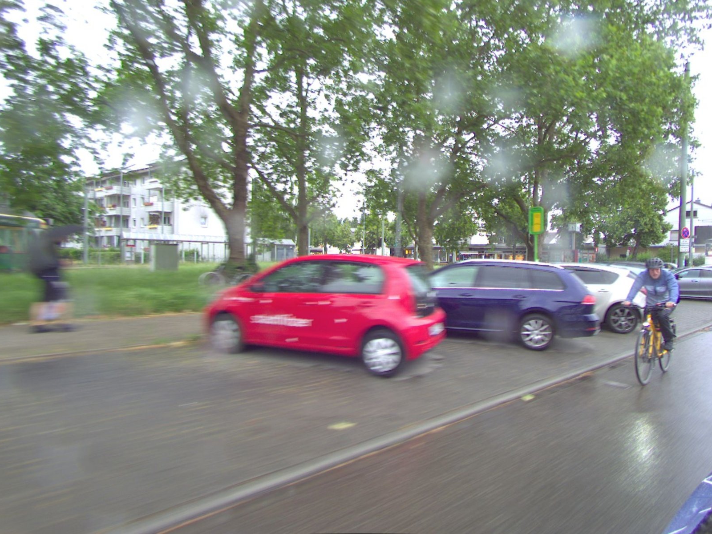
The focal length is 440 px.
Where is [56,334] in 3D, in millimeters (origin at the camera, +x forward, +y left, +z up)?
(7007, 4689, -1022)

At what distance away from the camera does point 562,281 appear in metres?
7.56

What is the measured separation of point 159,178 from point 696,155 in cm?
3081

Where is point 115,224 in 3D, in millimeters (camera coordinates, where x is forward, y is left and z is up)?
(61382, 33205, 5636)

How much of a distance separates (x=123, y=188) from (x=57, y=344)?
60.3 metres

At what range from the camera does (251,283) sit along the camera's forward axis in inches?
248

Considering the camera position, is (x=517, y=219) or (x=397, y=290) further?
(x=517, y=219)

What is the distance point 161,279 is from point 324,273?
12.6 m

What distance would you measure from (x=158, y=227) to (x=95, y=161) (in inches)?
1386

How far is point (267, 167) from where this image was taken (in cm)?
2014

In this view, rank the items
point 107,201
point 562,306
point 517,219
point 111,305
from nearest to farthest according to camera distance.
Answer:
point 562,306, point 111,305, point 517,219, point 107,201

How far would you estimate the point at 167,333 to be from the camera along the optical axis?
742 cm

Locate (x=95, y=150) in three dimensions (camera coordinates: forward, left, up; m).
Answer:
(19.03, 11.17, 4.81)

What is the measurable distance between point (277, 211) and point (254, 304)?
72.9ft

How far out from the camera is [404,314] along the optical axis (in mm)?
5428

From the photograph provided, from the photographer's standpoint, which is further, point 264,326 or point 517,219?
point 517,219

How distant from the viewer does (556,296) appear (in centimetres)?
744

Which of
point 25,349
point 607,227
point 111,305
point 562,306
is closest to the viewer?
point 25,349

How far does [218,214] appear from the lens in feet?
46.4

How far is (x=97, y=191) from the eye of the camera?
202ft

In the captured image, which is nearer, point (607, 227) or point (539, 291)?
point (539, 291)

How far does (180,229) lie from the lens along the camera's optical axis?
53.1 m

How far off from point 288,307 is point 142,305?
4.83m
